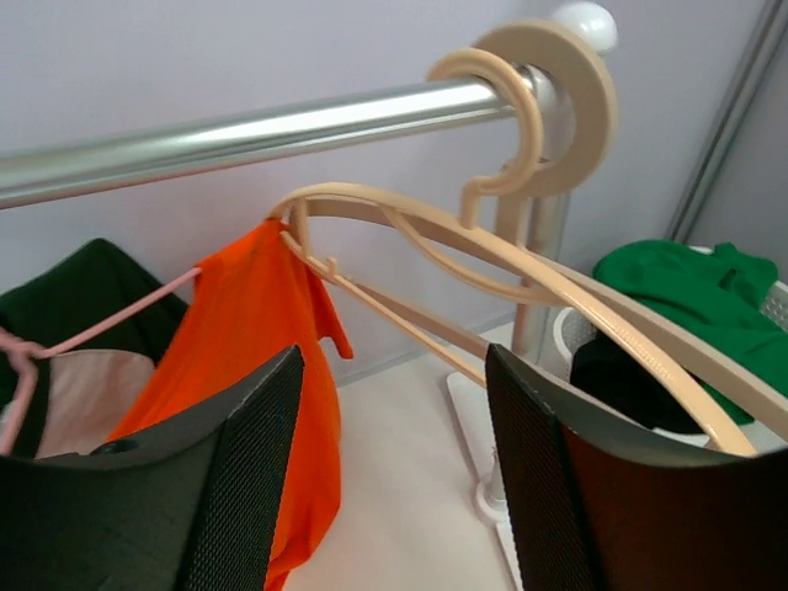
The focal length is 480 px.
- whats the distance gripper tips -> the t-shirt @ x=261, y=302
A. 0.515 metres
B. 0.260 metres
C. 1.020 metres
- B
